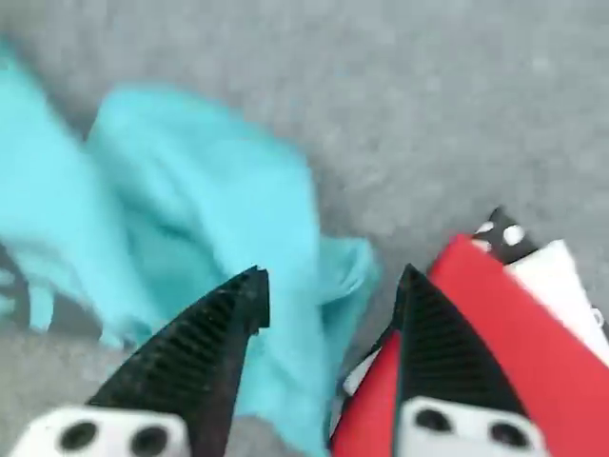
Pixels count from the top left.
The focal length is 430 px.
Is pixel column 280, row 340 nearer the camera than pixel column 252, row 422, or is it the reverse?
Options: pixel column 280, row 340 | pixel column 252, row 422
Answer: pixel column 280, row 340
So how far away from us is pixel column 230, row 32 in this picture?
Options: 20.9 centimetres | 40.8 centimetres
Answer: 20.9 centimetres
In terms of distance to the camera, which is greater: pixel column 124, row 101 or pixel column 538, row 281?
Options: pixel column 124, row 101 | pixel column 538, row 281
Answer: pixel column 538, row 281
Depth to pixel column 533, row 227, please.
Options: 85.0 centimetres | 155.0 centimetres | 25.6 centimetres | 46.7 centimetres
Answer: 25.6 centimetres
the camera and pixel column 525, row 224 less than 13 centimetres apart?
Options: No | Yes
Answer: No
Calculate the distance from pixel column 230, row 32 to pixel column 538, row 281.
Options: 20.5 centimetres | 41.9 centimetres
Answer: 20.5 centimetres
